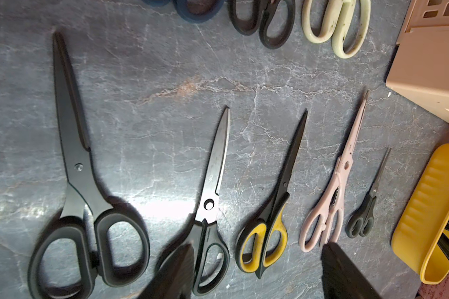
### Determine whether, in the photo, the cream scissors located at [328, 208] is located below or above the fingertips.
above

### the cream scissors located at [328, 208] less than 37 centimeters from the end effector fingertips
yes

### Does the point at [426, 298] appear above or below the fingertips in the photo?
below

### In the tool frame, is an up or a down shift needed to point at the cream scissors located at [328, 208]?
down

